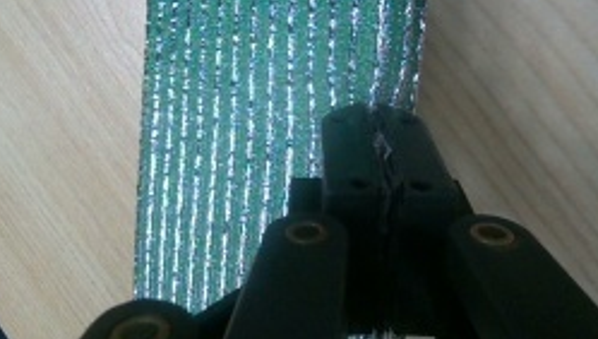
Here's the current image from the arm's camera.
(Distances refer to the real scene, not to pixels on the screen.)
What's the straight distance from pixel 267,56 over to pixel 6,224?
As the crow flies, pixel 267,56 to pixel 6,224 is 13.2 cm.

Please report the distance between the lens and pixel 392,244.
Pixel 392,244 sits 8.0 cm from the camera.

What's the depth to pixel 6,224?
The camera is separated from pixel 6,224 by 19.7 cm.

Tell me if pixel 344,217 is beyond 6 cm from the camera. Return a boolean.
True

